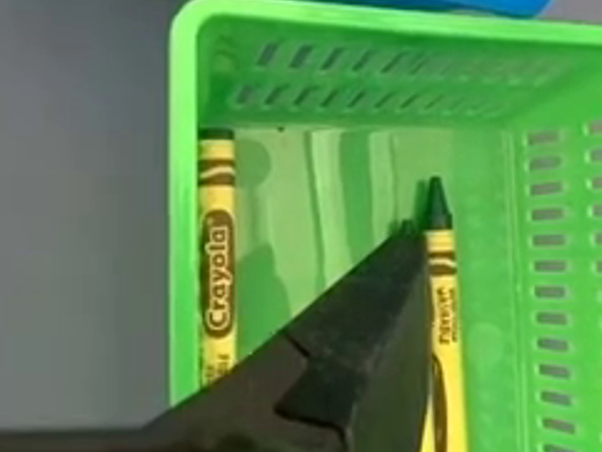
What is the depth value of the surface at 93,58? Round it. around 8 in
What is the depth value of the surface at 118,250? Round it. around 8 in
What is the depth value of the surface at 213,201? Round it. around 7 in
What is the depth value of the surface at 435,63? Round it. around 7 in
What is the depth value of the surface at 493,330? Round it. around 9 in
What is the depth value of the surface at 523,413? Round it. around 9 in
